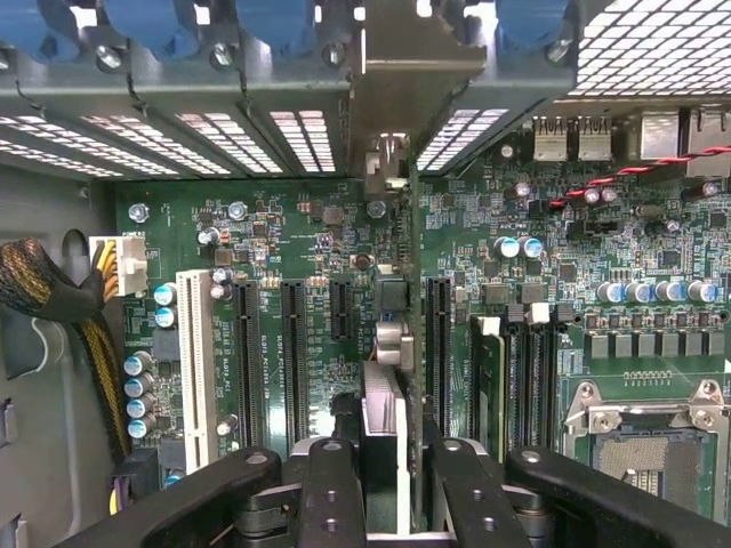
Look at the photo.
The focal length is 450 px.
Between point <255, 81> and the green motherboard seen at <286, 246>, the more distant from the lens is the green motherboard seen at <286, 246>.
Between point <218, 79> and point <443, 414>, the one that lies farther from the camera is point <443, 414>.
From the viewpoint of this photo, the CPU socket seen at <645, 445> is 19.9 centimetres away.
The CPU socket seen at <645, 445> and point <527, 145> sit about 14.3 centimetres from each other.
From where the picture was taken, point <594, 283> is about 19.5 centimetres away.
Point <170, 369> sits 19.2 centimetres from the camera.
